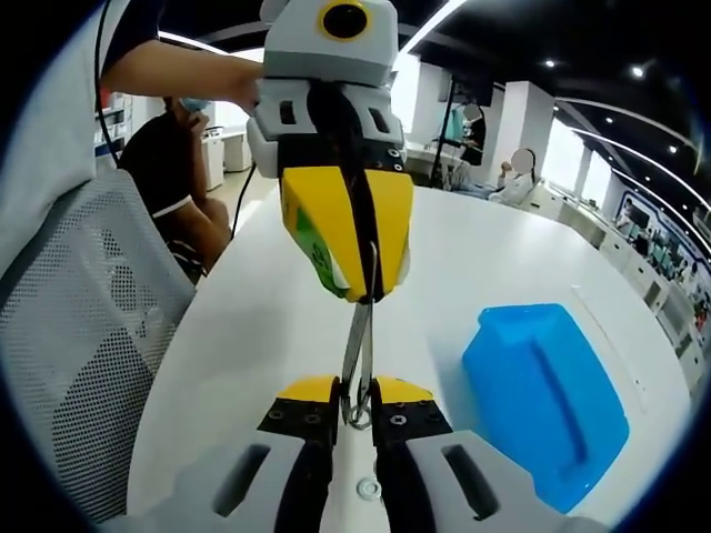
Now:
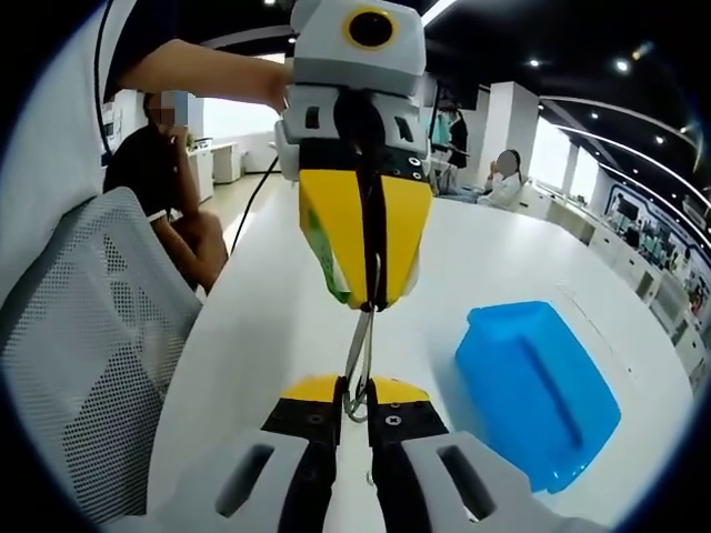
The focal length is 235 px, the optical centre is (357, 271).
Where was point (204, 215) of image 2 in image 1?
[212, 202]
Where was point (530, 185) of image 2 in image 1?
[542, 186]
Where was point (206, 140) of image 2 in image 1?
[217, 128]
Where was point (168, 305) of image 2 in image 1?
[162, 291]
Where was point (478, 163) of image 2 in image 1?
[491, 161]
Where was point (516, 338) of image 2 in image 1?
[527, 341]
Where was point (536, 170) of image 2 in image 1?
[548, 171]
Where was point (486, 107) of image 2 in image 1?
[500, 105]
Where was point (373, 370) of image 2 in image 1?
[376, 369]
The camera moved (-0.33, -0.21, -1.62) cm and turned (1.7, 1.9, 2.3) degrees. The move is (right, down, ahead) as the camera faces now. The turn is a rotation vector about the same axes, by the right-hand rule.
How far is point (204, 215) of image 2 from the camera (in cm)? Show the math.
Match in image 1: (212, 202)
Lens distortion: too large to triangulate
Estimated depth ~ 69.1 cm
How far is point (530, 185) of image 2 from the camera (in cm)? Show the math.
Match in image 1: (542, 186)
Lens distortion: too large to triangulate
Estimated depth ~ 247.0 cm
